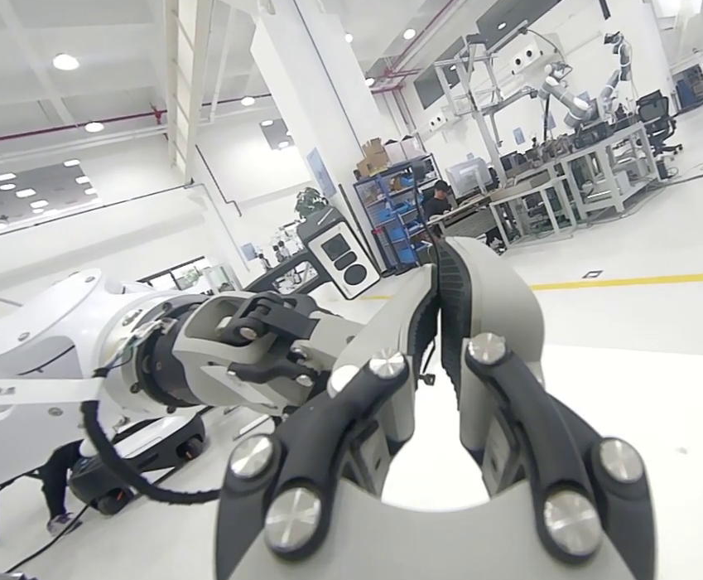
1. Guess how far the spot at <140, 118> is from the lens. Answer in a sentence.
Along the camera's viewing axis, the spot at <140, 118> is 7.71 meters out.
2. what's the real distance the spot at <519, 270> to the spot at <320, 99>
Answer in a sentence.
The spot at <519, 270> and the spot at <320, 99> sit about 3.23 meters from each other.
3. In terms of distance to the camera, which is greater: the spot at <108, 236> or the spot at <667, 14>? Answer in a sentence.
Of the spot at <108, 236> and the spot at <667, 14>, the camera is farther from the spot at <108, 236>.
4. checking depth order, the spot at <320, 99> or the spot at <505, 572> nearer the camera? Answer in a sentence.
The spot at <320, 99> and the spot at <505, 572> differ in depth, and the closer of them is the spot at <505, 572>.
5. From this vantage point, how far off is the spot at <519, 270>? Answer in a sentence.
The range from the camera to the spot at <519, 270> is 3.31 meters.
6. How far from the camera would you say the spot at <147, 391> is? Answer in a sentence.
Relative to the camera, the spot at <147, 391> sits at a depth of 0.24 meters.
